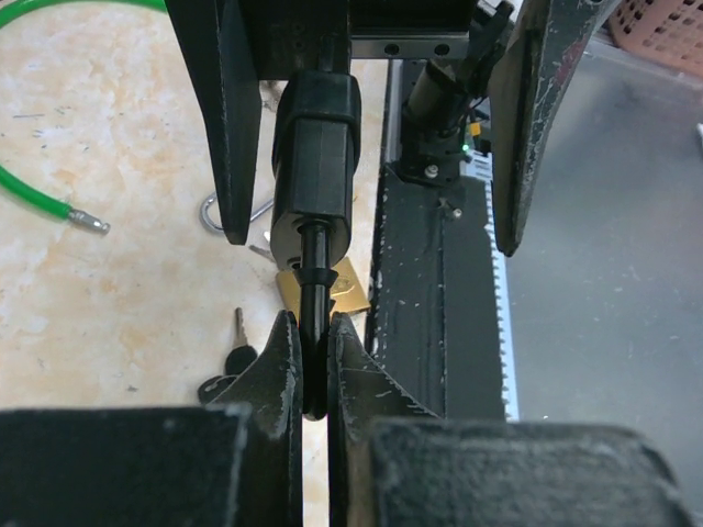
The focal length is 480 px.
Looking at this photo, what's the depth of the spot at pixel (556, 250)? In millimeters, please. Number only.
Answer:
507
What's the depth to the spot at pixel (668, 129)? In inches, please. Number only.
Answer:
27.2
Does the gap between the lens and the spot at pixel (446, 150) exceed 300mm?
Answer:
Yep.
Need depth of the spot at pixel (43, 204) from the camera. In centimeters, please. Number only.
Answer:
36.0
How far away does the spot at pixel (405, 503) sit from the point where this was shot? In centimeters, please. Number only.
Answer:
3.3
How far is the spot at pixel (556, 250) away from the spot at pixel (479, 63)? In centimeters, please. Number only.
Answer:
20.7
